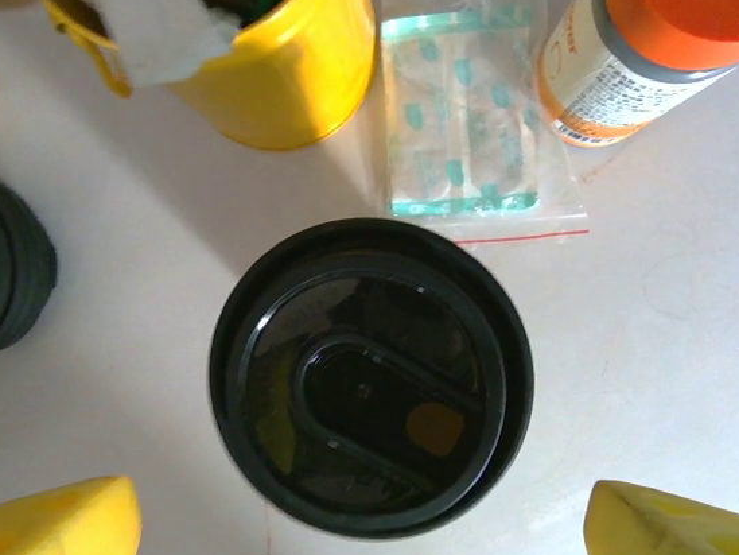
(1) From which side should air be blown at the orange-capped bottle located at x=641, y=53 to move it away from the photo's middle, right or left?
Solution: left
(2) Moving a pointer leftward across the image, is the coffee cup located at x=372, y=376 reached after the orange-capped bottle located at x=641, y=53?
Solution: yes
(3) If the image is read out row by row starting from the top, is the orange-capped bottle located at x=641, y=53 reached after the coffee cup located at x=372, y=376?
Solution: no
